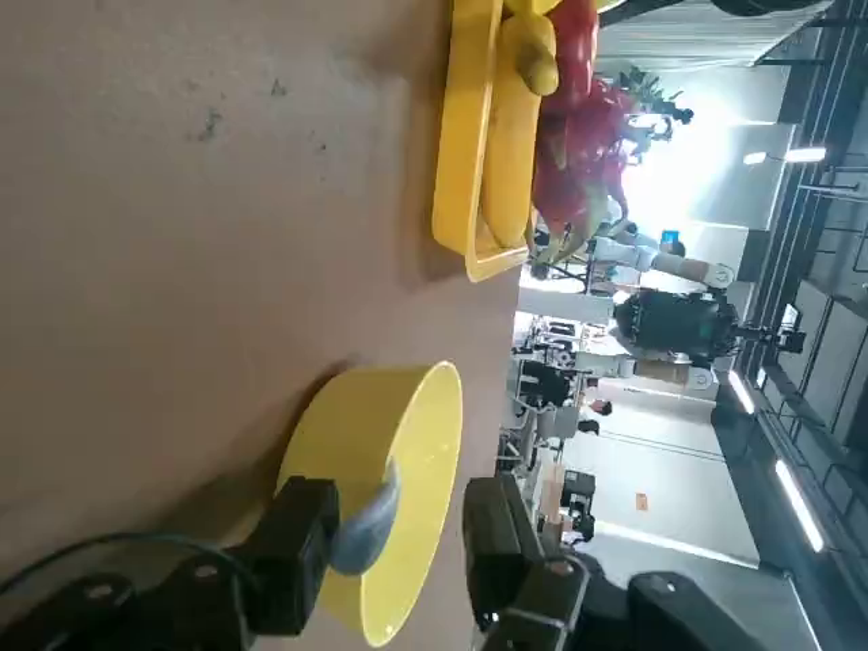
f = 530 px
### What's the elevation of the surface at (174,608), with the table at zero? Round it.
Its height is 2 in.

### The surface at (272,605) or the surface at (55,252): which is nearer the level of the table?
It's the surface at (55,252).

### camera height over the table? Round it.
The camera is at 4 in.

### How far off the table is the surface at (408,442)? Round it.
Its height is 1 in.

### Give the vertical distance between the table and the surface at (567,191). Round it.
It's 3 in up.

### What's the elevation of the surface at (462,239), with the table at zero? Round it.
Its height is 1 in.

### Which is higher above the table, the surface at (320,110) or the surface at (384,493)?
It's the surface at (384,493).

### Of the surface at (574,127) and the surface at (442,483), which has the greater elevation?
It's the surface at (574,127).

